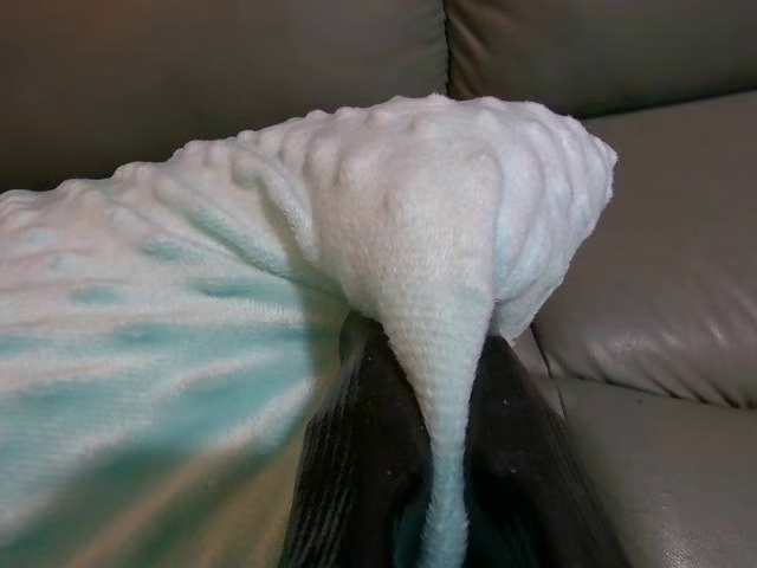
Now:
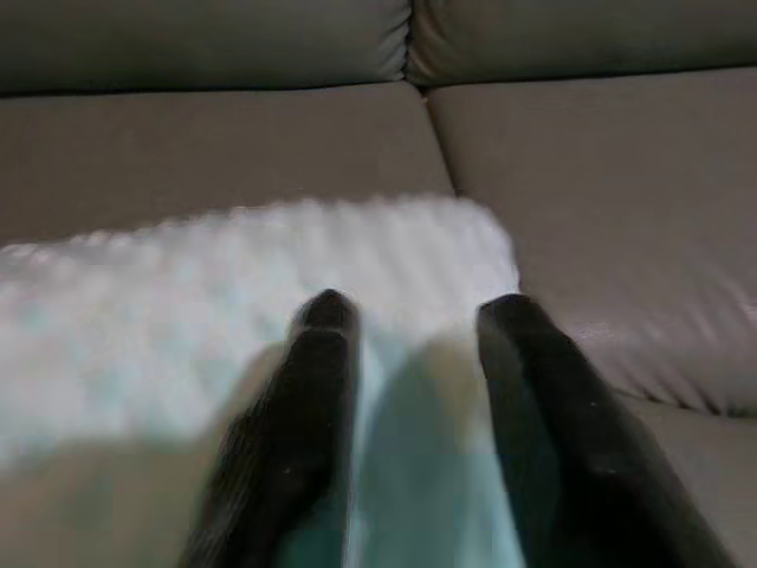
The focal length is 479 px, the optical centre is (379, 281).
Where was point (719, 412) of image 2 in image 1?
[738, 405]
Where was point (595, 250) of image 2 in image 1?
[617, 272]
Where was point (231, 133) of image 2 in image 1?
hidden
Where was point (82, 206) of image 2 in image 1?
hidden
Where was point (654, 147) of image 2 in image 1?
[670, 175]
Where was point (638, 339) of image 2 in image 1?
[657, 345]
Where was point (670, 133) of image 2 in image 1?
[684, 160]
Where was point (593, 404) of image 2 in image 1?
on the gripper
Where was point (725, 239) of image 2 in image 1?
[736, 254]
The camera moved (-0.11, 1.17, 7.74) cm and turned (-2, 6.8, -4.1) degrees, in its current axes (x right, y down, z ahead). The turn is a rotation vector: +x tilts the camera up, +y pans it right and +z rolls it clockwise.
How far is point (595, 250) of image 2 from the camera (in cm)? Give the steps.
In image 1: (617, 272)
Lens distortion: small
With the camera's turn undone = (617, 272) rotated by (2, -6.8, 4.1) degrees = (551, 270)
Parallax in x = 551 − 595 = -44 px
Pixels from centre = 551 − 379 = 172 px
Depth = (focal length × move right − pixels from centre × move ahead) ÷ parallax = (479 × (-0.11) − 172 × 7.74) ÷ (-44) = (-52.69 − 1331.28) ÷ (-44) = -1383.97 ÷ (-44) = 31.5 cm
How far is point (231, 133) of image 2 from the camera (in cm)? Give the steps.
In image 1: hidden, so can't triangulate
Estimated depth ≈ 37.6 cm
